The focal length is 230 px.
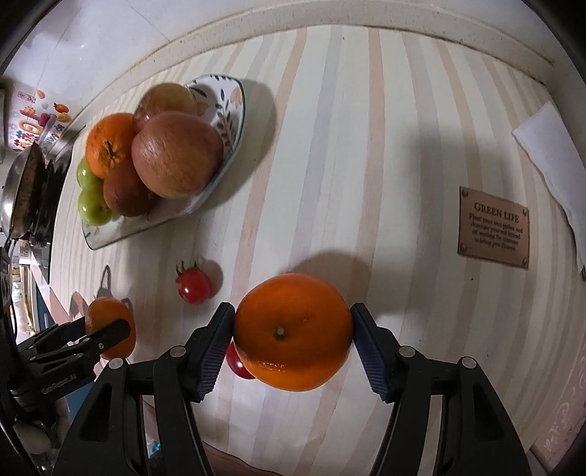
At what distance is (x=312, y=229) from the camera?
151 mm

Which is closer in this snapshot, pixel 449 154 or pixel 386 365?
pixel 386 365

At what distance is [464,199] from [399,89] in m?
0.107

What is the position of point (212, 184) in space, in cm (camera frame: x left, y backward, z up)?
(5.4, -14.5, 4.5)

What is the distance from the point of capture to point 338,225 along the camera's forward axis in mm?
147

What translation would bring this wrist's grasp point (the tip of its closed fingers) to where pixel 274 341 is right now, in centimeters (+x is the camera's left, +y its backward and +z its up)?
(0.8, 3.7, -0.3)

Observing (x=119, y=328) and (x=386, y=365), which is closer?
(x=386, y=365)

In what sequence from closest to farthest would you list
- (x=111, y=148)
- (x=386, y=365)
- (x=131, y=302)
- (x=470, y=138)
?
(x=386, y=365) < (x=470, y=138) < (x=111, y=148) < (x=131, y=302)

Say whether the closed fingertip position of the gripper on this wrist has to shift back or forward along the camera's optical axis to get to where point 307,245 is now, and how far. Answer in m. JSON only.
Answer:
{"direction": "forward", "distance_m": 0.022}

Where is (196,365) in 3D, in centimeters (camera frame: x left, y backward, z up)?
(3.5, -6.9, -4.2)

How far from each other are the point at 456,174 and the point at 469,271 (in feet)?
0.224

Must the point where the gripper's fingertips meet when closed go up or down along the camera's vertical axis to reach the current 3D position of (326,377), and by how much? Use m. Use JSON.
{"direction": "down", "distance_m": 0.025}

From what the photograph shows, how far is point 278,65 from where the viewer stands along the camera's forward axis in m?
0.177

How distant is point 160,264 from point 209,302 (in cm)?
6.7

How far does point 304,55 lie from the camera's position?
17.0 centimetres

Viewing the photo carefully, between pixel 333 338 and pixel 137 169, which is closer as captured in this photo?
pixel 333 338

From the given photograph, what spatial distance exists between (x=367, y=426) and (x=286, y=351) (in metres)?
0.112

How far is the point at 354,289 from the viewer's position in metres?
0.140

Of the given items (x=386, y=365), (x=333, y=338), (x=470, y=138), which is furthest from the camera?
(x=470, y=138)

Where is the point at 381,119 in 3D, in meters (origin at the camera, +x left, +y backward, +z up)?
(-0.069, -0.144, 0.099)

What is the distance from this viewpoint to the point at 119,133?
146mm

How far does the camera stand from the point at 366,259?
14.0cm

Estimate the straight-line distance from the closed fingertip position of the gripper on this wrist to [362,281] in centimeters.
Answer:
4.8

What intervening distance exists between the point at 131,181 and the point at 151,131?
58 mm

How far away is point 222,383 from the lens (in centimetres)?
16.0

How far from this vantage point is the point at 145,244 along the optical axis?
7.85 inches

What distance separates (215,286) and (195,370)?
10.5cm
